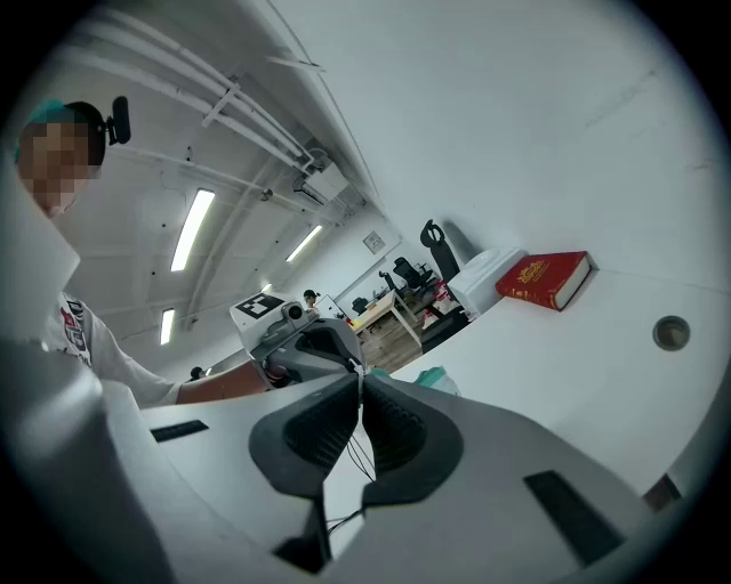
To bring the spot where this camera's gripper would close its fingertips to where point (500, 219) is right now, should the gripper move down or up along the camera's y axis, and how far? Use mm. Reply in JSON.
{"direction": "up", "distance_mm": 328}

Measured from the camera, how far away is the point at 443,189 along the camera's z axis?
78.4 cm

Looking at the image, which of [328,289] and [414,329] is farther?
[328,289]

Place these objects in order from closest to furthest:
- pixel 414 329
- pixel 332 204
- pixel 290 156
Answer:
pixel 290 156, pixel 414 329, pixel 332 204

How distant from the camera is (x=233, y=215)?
2444 mm

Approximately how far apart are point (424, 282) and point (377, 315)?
2174 mm

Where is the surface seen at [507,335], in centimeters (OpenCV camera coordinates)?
(38.0, 11.8, 37.5)

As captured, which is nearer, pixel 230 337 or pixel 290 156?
pixel 290 156

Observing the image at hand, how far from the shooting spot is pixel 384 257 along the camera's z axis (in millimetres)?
4840

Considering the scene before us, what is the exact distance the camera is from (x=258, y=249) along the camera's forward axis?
12.670ft

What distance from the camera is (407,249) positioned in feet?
15.39

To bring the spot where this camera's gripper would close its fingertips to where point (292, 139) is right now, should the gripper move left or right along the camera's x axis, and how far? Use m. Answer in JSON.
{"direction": "left", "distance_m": 0.735}

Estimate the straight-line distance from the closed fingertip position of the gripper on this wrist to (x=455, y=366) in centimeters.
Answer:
46.2

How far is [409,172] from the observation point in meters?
0.97

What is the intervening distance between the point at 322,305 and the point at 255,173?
13.078 ft

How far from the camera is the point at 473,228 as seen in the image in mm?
811

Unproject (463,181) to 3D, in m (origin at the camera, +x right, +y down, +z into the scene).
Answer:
(0.405, -0.443, 0.583)

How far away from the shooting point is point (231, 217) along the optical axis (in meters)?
2.44

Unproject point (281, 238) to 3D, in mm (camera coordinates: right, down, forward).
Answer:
(-2129, -1360, 4202)

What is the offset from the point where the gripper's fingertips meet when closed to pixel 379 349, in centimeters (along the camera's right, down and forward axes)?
(34.5, 115.5, 336.4)

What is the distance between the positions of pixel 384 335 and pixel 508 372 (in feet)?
12.36

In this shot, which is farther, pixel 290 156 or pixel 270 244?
pixel 270 244

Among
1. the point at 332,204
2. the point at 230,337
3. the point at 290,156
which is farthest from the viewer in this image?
the point at 230,337

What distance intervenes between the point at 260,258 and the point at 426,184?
4568mm

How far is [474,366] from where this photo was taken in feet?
1.27

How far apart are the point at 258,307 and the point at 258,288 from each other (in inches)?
236.91

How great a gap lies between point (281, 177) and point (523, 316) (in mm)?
3255
